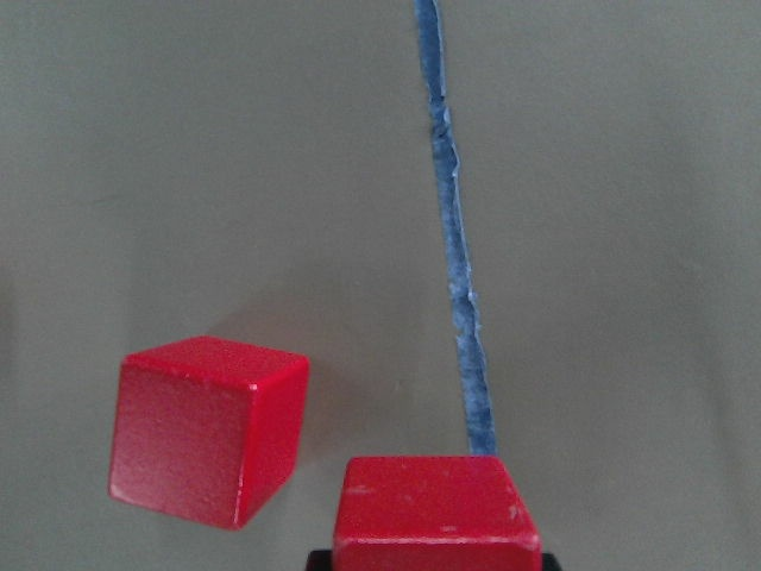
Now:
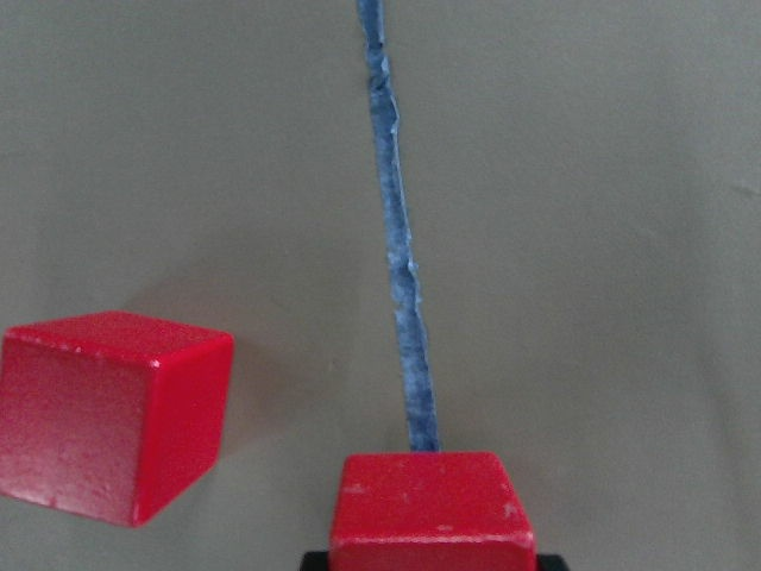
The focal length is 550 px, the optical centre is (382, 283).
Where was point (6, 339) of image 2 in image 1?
[124, 366]
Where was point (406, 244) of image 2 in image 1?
[466, 276]
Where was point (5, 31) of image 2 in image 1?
[104, 88]
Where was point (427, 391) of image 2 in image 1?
[486, 410]
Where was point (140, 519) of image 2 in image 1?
[239, 523]
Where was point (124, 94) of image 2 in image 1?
[211, 143]
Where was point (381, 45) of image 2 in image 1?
[442, 98]
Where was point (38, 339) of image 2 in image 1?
[152, 365]
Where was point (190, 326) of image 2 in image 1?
[271, 350]
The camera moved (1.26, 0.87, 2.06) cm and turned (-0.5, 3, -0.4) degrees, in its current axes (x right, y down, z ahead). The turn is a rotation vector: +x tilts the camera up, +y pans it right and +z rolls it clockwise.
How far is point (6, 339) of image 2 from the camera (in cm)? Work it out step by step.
In image 1: (124, 366)
Lens distortion: small
Without the rotation = (124, 366) rotated by (0.5, -3, 0.4) degrees = (88, 361)
Parallax in x = 88 - 6 = 82 px
Pixels from centre = 88 - 382 = -294 px
Depth = (focal length * move right - pixels from centre * move ahead) / parallax = (550 * 1.26 - (-294) * 2.06) / 82 = (693 - (-605.64)) / 82 = 1298.64 / 82 = 15.8 cm
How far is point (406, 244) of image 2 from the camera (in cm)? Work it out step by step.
In image 1: (466, 276)
Lens distortion: small
Without the rotation = (466, 276) rotated by (0.5, -3, 0.4) degrees = (437, 272)
Parallax in x = 437 - 406 = 31 px
Pixels from centre = 437 - 382 = 55 px
Depth = (focal length * move right - pixels from centre * move ahead) / parallax = (550 * 1.26 - 55 * 2.06) / 31 = (693 - 113.3) / 31 = 579.7 / 31 = 18.7 cm
